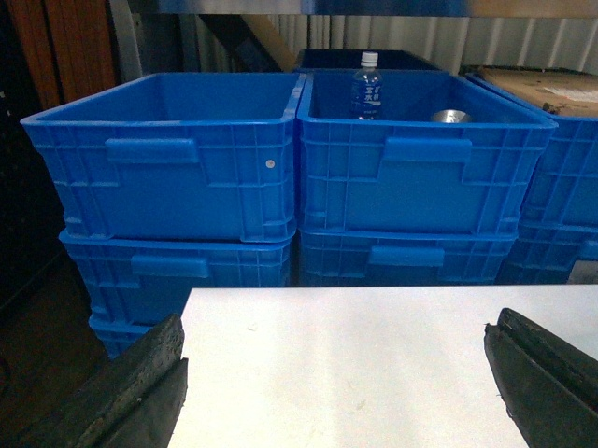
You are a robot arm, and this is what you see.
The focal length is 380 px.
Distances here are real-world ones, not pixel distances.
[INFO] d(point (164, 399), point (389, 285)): 0.51 m.
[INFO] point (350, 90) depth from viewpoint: 0.81 m.
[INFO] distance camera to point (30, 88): 0.86 m.
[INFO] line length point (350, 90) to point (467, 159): 0.43 m.
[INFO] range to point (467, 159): 0.45 m.
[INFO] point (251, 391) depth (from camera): 0.37 m.
